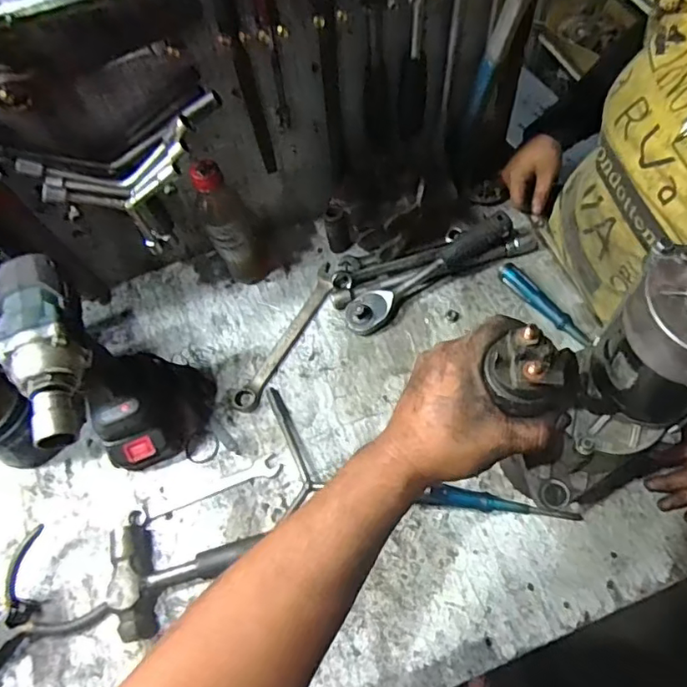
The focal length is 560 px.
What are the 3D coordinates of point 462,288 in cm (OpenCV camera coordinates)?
(15.3, -7.1, 71.3)

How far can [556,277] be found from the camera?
0.70 meters

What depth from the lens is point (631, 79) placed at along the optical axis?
548 mm

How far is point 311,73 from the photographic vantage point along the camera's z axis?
58.2cm

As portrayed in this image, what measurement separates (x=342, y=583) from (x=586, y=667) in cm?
174.7

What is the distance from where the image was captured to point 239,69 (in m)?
0.54

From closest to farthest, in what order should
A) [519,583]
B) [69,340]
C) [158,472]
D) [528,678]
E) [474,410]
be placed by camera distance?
[474,410] → [69,340] → [519,583] → [158,472] → [528,678]

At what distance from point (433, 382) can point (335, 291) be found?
33.8 centimetres

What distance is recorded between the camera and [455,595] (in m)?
0.56

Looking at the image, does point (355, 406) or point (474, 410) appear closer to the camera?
point (474, 410)

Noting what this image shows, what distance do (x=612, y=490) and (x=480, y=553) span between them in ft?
0.52

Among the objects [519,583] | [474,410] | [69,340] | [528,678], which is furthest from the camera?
[528,678]

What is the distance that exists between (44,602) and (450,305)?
21.68 inches

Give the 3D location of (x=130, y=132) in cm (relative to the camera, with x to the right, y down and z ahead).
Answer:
(-21.5, -21.4, 57.3)

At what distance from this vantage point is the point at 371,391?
26.22 inches

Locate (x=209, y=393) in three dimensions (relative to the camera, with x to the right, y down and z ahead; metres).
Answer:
(-0.160, 0.060, 0.683)

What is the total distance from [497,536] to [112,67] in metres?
0.58

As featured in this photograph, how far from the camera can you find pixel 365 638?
0.56 metres

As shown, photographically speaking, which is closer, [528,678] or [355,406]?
[355,406]

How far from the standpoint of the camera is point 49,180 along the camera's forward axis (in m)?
0.52

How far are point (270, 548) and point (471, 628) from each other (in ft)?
0.91

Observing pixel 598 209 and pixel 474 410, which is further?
pixel 598 209

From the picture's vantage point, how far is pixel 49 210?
619 millimetres
